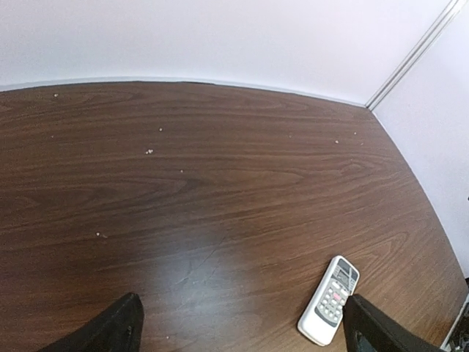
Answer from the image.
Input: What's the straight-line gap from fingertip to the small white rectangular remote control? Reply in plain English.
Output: About 24.2 centimeters.
